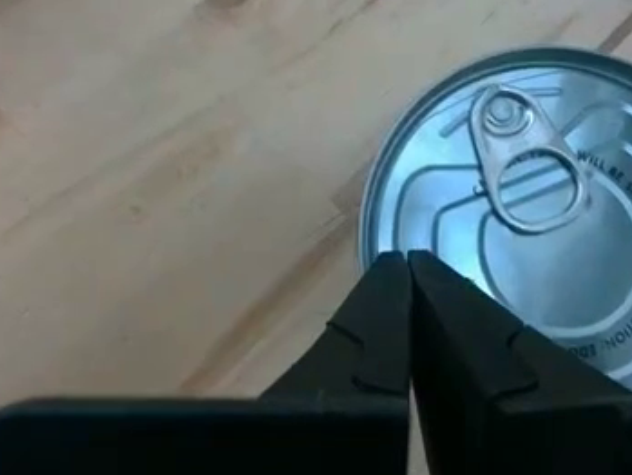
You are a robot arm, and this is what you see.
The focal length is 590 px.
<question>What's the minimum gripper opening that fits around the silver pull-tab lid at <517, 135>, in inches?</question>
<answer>That'd be about 0.9 inches.</answer>
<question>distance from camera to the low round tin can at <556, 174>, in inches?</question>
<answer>Roughly 5.7 inches.</answer>
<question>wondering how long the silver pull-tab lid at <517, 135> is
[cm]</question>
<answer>3.8 centimeters end to end.</answer>
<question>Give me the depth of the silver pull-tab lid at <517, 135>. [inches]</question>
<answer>I'd say 5.8 inches.</answer>
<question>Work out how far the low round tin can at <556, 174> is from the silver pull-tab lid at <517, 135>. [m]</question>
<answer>Estimated: 0.014 meters.</answer>
